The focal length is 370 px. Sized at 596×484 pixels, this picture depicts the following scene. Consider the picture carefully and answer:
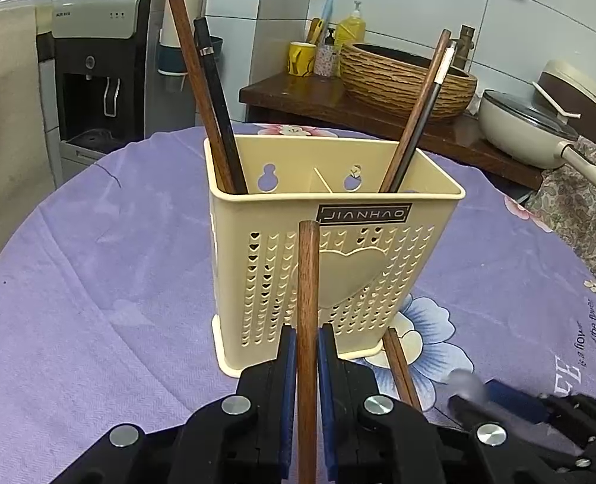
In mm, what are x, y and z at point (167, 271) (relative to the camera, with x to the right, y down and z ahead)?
(-121, 27, 323)

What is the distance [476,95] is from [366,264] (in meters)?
1.162

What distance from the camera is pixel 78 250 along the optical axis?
1.056 feet

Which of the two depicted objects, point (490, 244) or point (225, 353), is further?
point (490, 244)

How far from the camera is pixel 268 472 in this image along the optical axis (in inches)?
2.59

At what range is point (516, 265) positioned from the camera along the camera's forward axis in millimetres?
402

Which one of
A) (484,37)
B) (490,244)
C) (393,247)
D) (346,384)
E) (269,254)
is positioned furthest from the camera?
(484,37)

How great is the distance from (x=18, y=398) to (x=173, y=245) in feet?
0.697

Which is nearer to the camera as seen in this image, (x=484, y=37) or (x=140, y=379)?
(x=140, y=379)

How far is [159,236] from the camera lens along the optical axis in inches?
14.08

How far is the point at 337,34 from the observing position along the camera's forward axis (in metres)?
1.050

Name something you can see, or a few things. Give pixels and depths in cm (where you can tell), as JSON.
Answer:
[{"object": "purple flowered cloth", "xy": [101, 287], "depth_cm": 29.2}, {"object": "brown wooden chopstick", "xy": [307, 281]}, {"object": "pan", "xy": [529, 133], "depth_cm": 69.0}, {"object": "water dispenser", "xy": [101, 79]}, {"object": "wicker basin", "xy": [403, 79], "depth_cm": 76.4}, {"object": "cream slotted utensil holder", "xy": [368, 257], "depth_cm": 20.4}]

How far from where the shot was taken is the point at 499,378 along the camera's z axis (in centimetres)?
27.1

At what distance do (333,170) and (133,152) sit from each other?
368 mm

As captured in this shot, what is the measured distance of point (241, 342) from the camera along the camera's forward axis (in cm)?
23.0

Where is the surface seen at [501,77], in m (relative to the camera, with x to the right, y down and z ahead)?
(0.694, -0.566, 1.012)

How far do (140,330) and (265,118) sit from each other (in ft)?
2.618

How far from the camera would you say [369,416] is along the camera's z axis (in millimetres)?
77
